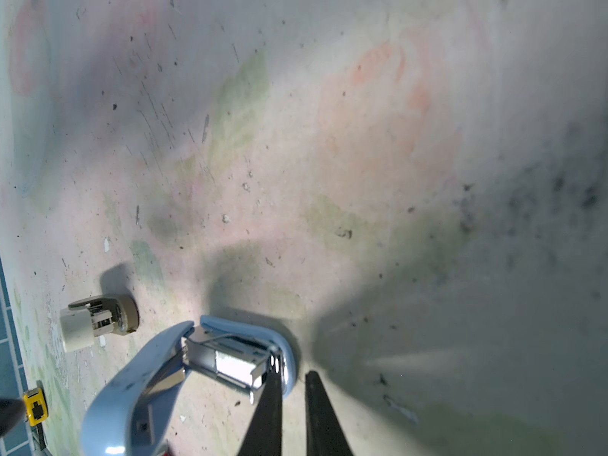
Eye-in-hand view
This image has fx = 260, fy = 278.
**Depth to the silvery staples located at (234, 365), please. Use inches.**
I'd say 3.8 in.

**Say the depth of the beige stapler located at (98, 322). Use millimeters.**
168 mm.

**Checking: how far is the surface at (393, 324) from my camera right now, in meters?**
Somewhere near 0.084 m.

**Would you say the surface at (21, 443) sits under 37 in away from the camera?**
Yes

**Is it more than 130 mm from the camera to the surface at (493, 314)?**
No

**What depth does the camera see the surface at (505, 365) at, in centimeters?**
The depth is 7.0 cm.

